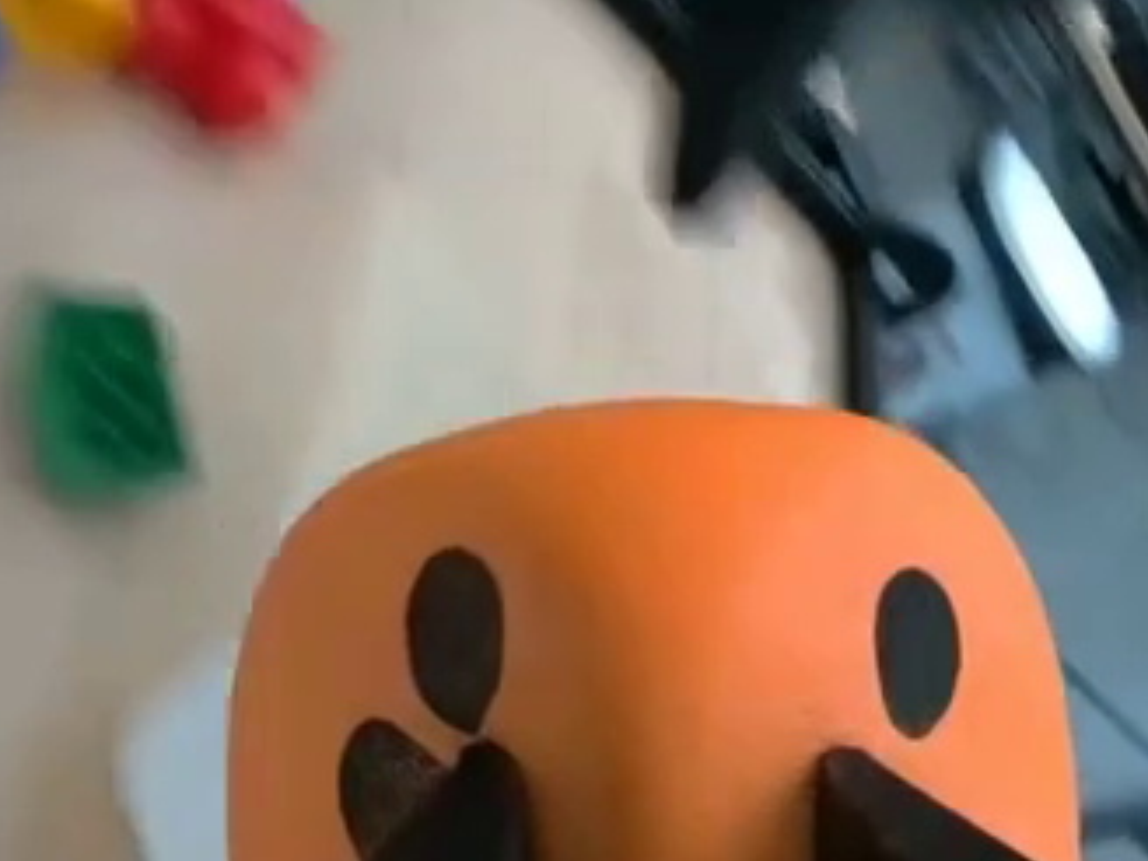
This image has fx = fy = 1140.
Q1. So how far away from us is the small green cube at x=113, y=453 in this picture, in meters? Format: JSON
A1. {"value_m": 0.272}

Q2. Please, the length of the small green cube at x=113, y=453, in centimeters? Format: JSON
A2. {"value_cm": 5.1}

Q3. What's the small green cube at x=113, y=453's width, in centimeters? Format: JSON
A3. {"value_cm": 3.4}

